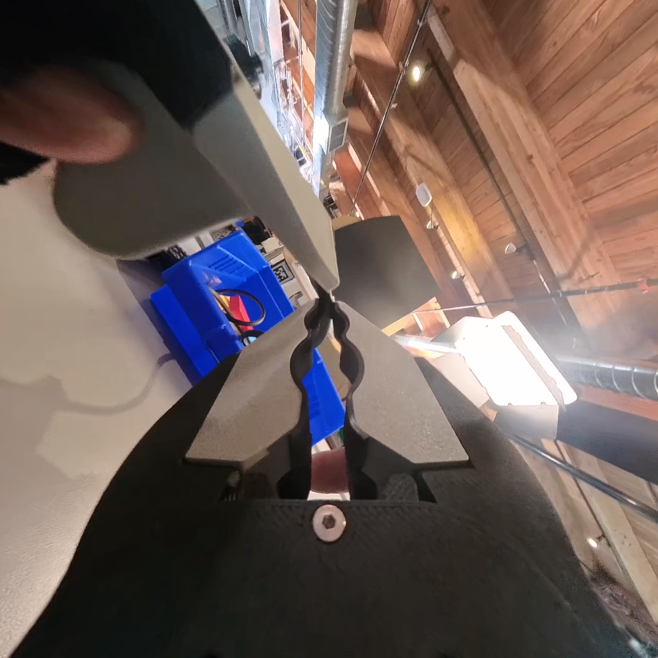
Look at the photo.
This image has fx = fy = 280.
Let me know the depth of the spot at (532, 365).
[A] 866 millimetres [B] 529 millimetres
B
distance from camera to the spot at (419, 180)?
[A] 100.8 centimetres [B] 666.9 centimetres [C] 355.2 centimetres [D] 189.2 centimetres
C
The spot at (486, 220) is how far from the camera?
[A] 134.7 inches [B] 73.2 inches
A
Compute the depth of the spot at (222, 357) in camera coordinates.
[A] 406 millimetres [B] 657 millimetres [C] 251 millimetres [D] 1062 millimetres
C
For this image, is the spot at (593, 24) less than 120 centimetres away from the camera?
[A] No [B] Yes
A
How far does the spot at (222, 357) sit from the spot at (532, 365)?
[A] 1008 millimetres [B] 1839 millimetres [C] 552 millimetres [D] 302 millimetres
C
